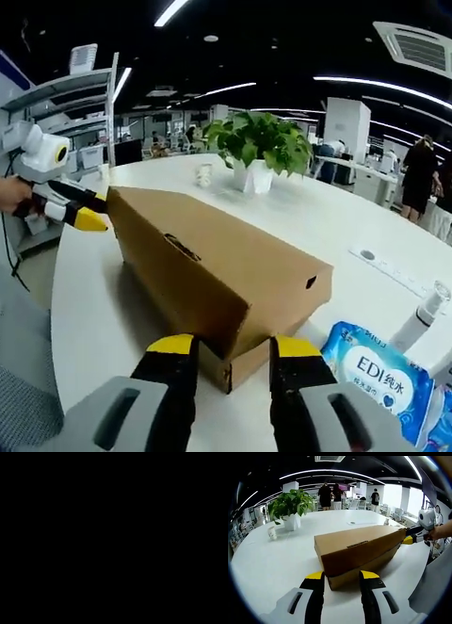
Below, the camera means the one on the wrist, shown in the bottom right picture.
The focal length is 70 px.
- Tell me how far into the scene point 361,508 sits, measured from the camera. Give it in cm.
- Point 361,508 sits about 309.3 centimeters away.
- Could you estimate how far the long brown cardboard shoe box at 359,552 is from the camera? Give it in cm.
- Close to 11.3 centimeters.
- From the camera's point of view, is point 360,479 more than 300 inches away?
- no
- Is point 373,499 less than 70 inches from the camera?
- no
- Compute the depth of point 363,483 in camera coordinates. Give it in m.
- 5.117 meters or so.
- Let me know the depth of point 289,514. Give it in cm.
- Roughly 36.1 centimeters from the viewpoint.
